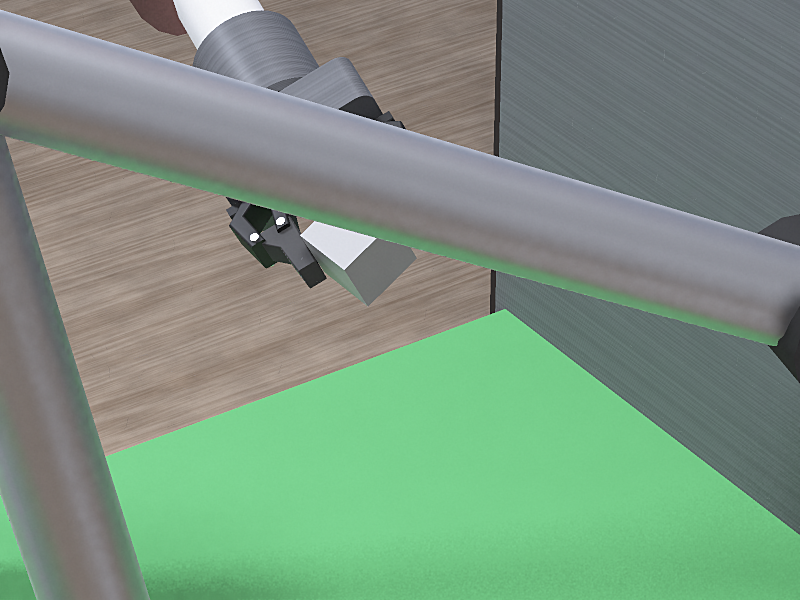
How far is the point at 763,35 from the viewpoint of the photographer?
162.2 centimetres

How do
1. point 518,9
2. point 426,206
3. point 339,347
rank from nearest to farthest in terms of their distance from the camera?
1. point 426,206
2. point 518,9
3. point 339,347

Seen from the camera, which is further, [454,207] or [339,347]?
[339,347]

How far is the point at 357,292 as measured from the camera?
1336mm

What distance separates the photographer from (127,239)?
3.597m

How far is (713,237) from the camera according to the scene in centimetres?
125.7

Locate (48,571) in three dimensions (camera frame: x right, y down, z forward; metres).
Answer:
(-0.156, 0.120, 1.232)

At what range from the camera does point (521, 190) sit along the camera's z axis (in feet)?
3.955

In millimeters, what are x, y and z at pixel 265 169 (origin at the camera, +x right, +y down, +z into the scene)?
(-56, -54, 1149)

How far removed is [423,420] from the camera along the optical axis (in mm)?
1850

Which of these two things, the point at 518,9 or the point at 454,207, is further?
the point at 518,9

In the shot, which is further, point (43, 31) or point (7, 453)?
point (7, 453)

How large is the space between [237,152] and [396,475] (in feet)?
2.237

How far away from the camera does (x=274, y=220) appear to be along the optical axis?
1.355 m

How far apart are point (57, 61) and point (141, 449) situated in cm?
74.4

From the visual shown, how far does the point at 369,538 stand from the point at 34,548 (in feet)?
1.759

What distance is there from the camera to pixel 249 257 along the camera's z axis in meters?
3.560

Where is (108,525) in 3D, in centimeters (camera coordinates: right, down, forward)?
(-12.9, 10.0, 123.0)

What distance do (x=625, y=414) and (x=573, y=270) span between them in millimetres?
642

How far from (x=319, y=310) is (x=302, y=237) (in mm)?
2119

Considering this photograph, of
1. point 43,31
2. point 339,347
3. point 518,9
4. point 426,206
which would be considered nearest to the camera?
point 43,31

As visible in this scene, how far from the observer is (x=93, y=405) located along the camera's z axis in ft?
10.757

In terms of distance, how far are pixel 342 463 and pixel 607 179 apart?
0.253m
